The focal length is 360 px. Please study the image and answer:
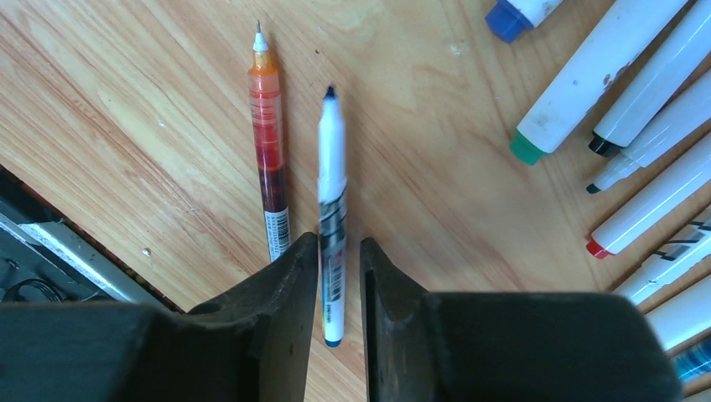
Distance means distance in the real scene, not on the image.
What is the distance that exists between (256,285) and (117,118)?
0.313ft

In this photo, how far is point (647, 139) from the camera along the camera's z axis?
0.10 metres

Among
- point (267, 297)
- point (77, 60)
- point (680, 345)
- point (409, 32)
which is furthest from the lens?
point (680, 345)

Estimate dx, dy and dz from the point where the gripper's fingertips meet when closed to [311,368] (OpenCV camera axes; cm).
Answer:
(-1.8, 8.4, 6.5)

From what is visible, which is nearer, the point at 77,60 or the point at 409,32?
the point at 409,32

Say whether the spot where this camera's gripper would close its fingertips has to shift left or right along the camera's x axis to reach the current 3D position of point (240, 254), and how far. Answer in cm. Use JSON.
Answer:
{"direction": "left", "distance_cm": 4.6}

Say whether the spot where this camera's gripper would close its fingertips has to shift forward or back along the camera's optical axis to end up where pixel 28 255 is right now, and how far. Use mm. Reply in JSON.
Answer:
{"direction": "forward", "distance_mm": 48}

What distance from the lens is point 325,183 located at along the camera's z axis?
4.95 inches

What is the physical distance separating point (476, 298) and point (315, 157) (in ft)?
0.34

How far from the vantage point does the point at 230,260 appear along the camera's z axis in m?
0.17

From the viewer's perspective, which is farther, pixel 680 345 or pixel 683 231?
pixel 680 345

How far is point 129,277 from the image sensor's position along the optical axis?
0.690 ft

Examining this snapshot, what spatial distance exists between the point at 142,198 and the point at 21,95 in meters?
0.06

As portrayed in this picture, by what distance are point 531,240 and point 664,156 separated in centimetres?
4.8

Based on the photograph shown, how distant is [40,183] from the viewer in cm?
16.3

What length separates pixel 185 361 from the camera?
0.04m

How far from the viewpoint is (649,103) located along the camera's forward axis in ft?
0.31

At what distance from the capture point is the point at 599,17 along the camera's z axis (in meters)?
0.09

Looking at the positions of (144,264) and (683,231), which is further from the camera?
(144,264)

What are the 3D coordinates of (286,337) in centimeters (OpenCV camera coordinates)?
(-1.6, 3.5, 8.9)

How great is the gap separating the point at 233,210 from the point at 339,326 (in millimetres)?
70

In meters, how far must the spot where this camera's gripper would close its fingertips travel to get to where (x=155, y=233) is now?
0.09

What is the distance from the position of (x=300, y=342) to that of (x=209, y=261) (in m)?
0.08

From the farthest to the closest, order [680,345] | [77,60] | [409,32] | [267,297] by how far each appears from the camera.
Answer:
1. [680,345]
2. [77,60]
3. [409,32]
4. [267,297]

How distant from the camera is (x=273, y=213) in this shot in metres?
0.14

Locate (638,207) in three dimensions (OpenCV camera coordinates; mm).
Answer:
(92, 3, 114)

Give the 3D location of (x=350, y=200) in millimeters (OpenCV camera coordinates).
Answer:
(0, 1, 140)
